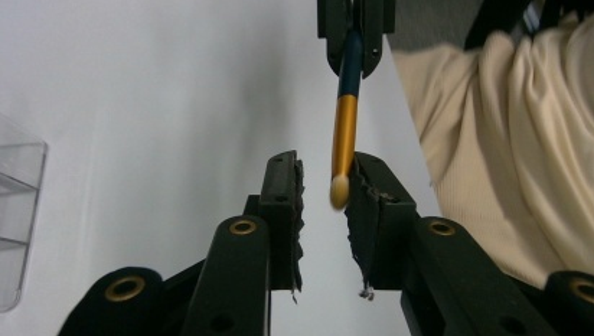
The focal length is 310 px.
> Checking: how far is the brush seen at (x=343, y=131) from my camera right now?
9.6 centimetres
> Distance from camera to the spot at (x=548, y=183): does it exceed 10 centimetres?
yes
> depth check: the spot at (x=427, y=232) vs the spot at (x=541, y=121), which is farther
the spot at (x=541, y=121)
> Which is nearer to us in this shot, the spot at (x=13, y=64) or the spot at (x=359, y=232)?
the spot at (x=359, y=232)
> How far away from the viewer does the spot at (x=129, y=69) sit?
28.4 centimetres
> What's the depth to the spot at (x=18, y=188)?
21.7 centimetres
